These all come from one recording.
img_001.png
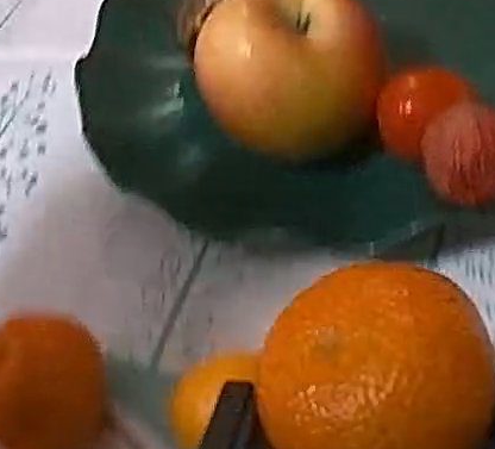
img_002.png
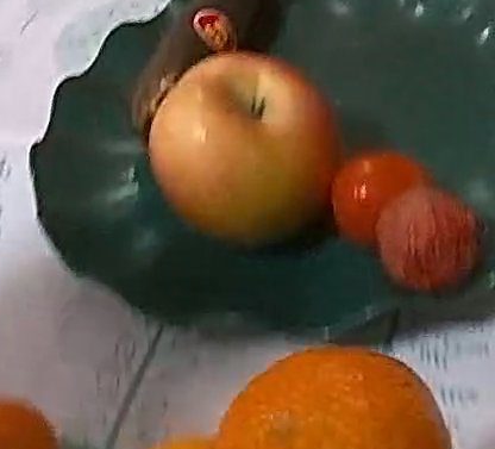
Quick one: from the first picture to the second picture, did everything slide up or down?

Down

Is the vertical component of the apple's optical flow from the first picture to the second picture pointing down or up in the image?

Down

